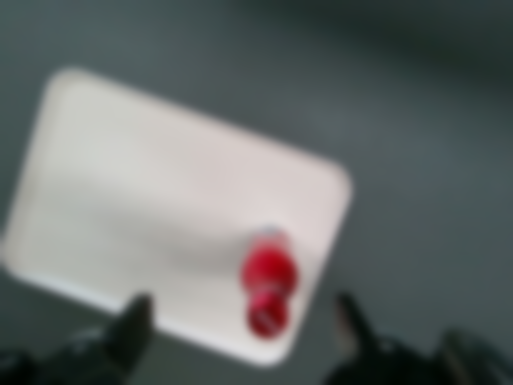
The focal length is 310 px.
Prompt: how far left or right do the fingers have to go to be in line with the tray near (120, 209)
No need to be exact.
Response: 16 centimetres left

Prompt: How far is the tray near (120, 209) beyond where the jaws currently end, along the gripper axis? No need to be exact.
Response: 22 centimetres

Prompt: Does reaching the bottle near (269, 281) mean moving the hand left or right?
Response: right

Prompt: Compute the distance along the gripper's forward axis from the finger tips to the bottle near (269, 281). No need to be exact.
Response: 7 centimetres

